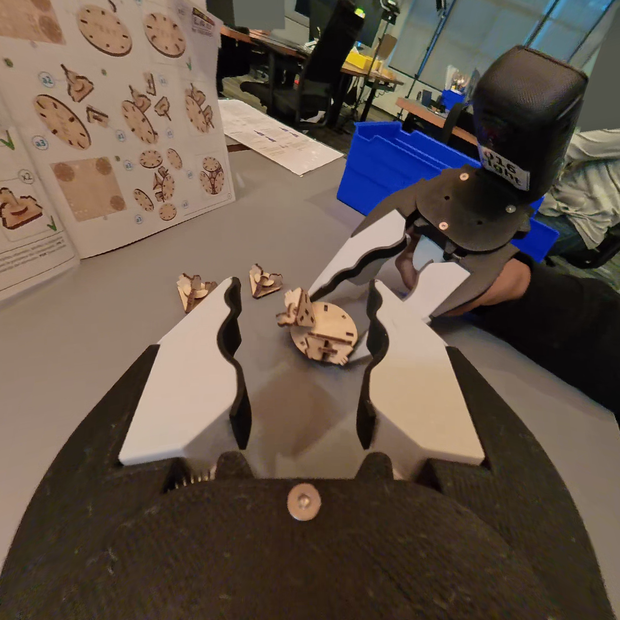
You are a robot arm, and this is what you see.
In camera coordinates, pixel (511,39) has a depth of 4.357 metres.
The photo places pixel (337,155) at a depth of 0.599 metres.
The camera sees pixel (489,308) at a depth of 0.299 metres.
